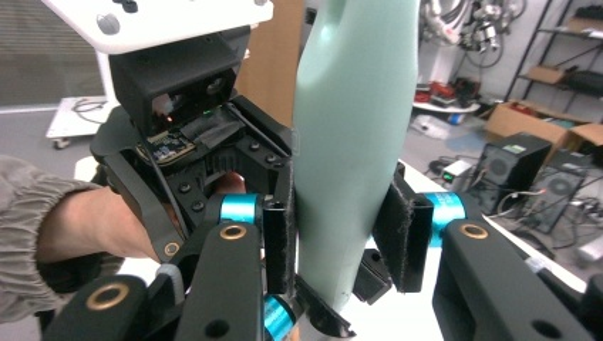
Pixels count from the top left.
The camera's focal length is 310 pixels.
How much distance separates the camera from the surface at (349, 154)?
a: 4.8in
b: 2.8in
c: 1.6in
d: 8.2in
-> b
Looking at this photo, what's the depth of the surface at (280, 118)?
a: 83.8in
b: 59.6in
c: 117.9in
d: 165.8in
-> a
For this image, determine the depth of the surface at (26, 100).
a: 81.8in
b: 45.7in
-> a
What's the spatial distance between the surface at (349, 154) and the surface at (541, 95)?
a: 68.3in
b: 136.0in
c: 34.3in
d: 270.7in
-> b
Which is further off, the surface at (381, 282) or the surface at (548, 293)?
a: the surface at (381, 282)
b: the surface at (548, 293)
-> a
